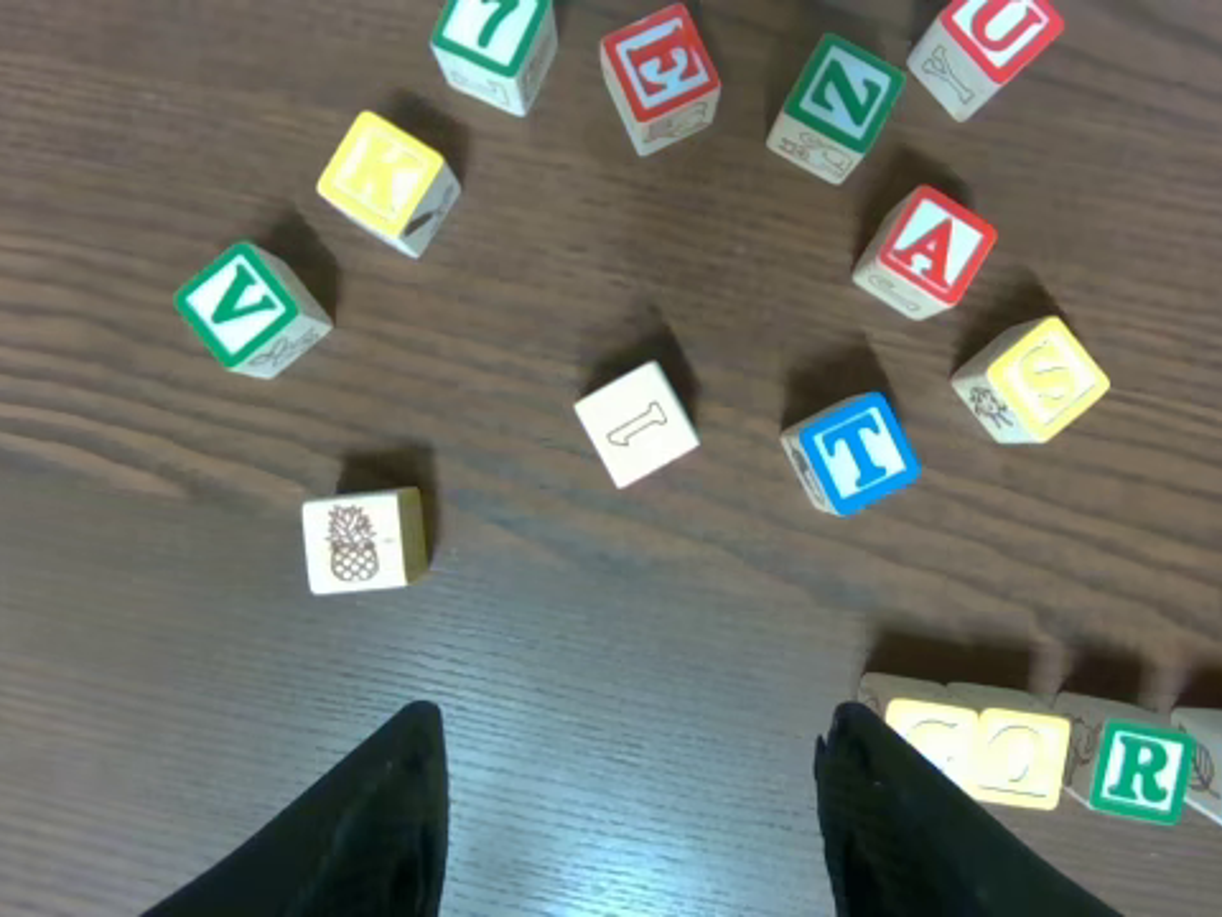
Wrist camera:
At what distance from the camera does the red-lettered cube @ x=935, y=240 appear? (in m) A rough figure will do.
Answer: 0.26
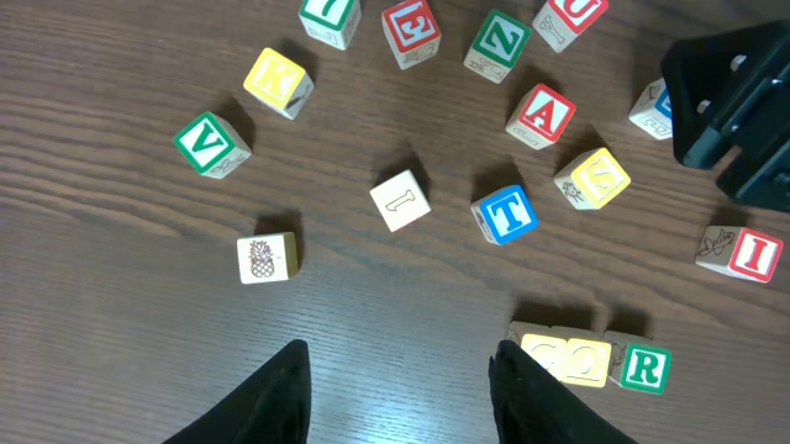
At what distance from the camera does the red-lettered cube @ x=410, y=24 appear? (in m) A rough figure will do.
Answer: 0.25
